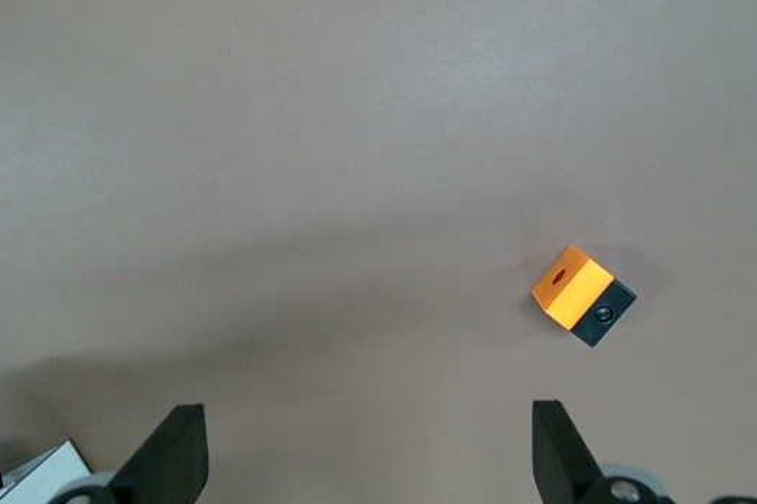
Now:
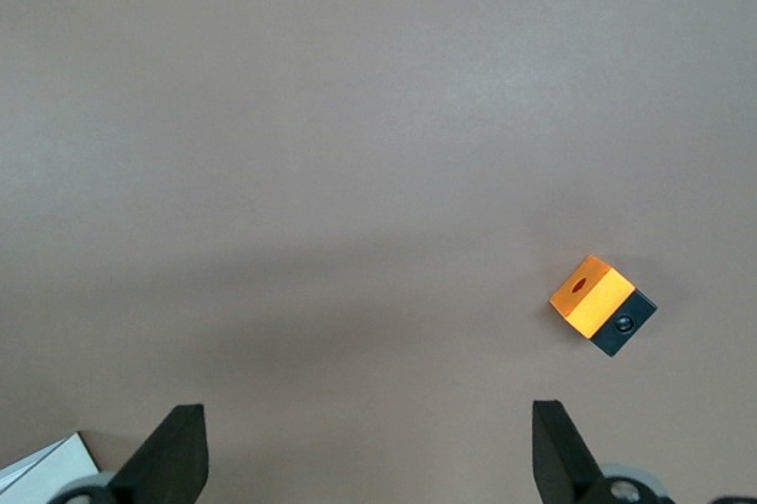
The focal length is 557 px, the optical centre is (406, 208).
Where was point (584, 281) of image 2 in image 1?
[563, 272]
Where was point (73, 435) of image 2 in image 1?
[66, 443]
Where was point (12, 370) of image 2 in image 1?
[2, 380]
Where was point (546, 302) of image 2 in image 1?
[528, 294]
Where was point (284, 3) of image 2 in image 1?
[251, 3]
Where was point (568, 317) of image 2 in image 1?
[548, 309]
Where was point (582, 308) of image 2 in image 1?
[562, 299]
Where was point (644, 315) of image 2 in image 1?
[623, 305]
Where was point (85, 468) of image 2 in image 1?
[80, 473]
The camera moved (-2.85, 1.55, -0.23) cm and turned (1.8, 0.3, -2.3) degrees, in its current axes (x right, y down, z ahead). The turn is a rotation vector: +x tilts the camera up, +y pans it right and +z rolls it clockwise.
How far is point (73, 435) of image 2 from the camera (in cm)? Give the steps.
Match in image 1: (66, 443)
Lens distortion: small
Without the rotation = (66, 443) rotated by (-1.8, -0.3, 2.3) degrees = (48, 450)
Disparity in x = 48 - 73 = -25 px
Pixels from centre = 48 - 406 = -358 px
Depth = (focal length * move right - pixels from centre * move ahead) / disparity = (557 * (-2.85) - (-358) * (-0.23)) / (-25) = (-1587.45 - 82.34) / (-25) = -1669.79 / (-25) = 66.8 cm
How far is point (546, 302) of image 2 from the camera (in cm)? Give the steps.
Match in image 1: (528, 294)
Lens distortion: small
Without the rotation = (528, 294) rotated by (-1.8, -0.3, 2.3) degrees = (522, 317)
Disparity in x = 522 - 546 = -24 px
Pixels from centre = 522 - 406 = 116 px
Depth = (focal length * move right - pixels from centre * move ahead) / disparity = (557 * (-2.85) - 116 * (-0.23)) / (-24) = (-1587.45 - (-26.68)) / (-24) = -1560.77 / (-24) = 65.0 cm
